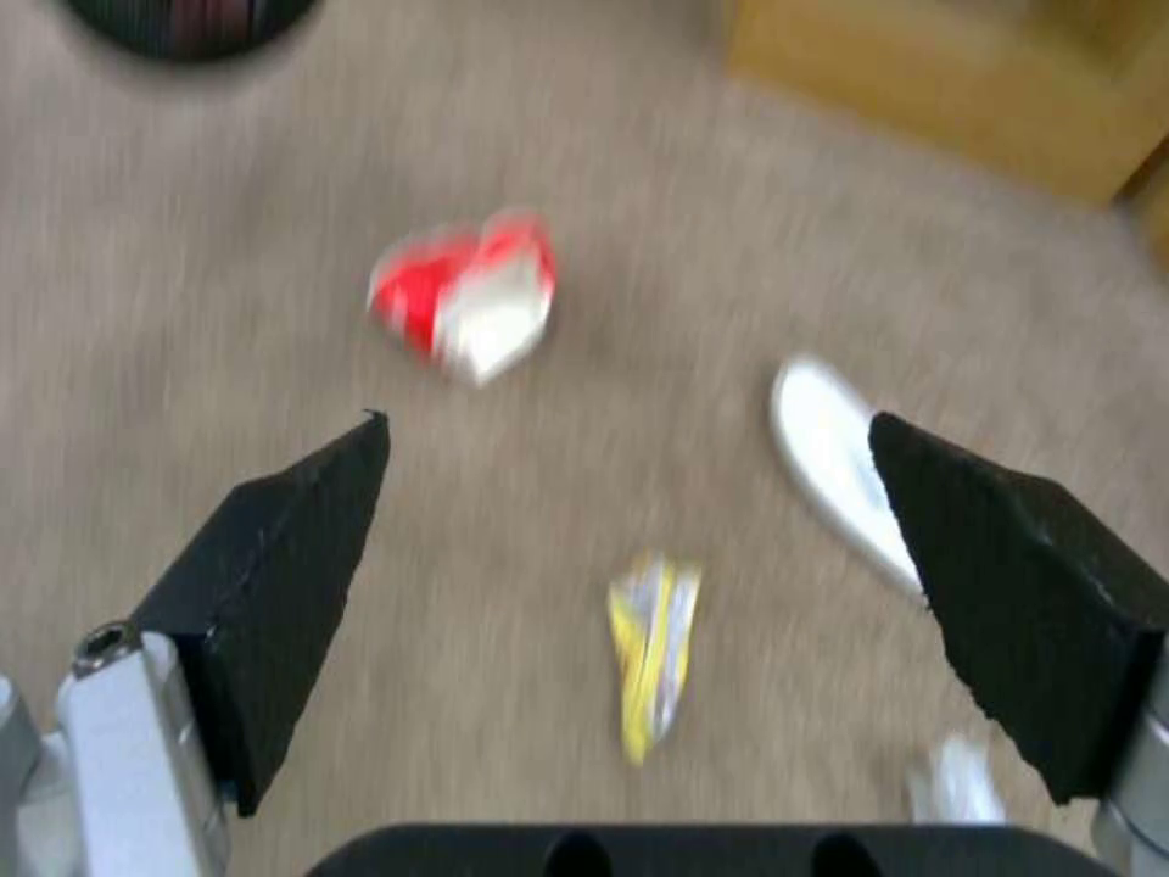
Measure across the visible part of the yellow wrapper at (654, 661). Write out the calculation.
Real size ≈ 5.2 cm
Edge pixels: (617, 656), (688, 666)
Apparent size = √((688 - 617)² + (666 - 656)²) = 72 px
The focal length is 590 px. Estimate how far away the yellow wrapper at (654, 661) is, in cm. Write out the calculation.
Distance = focal length · real size / apparent size = 590 · 5.2 / 72 = 42.6 cm
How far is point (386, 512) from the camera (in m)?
0.42
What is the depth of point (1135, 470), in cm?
59.2
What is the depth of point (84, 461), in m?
0.40
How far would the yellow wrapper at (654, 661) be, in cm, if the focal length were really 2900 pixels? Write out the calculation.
Distance = focal length · real size / apparent size = 2900 · 5.2 / 72 = 209.4 cm
